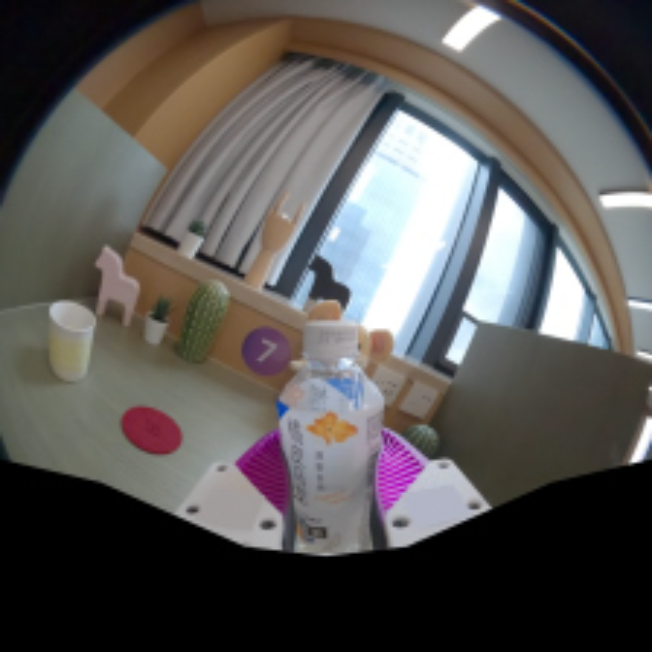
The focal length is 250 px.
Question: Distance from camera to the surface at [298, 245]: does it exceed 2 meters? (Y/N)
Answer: N

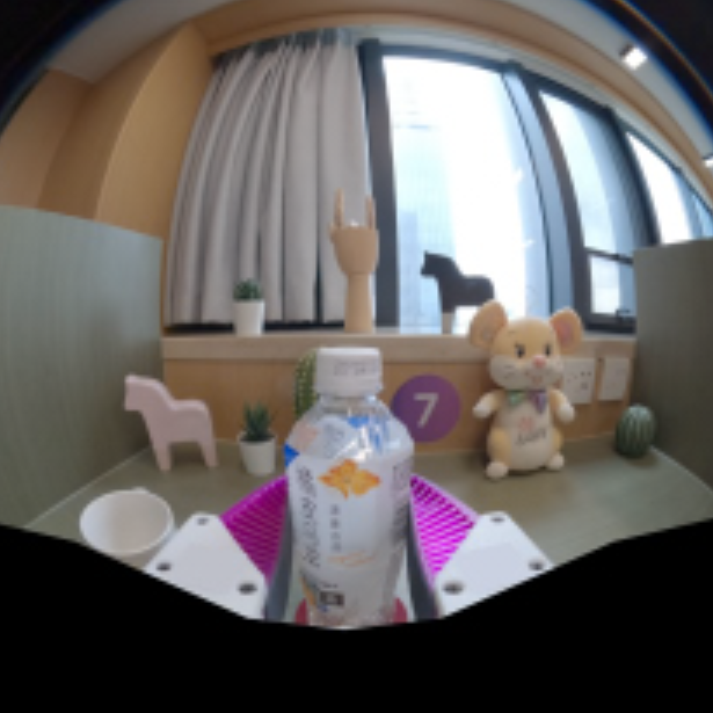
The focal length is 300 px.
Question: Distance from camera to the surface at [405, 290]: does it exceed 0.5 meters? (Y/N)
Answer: Y

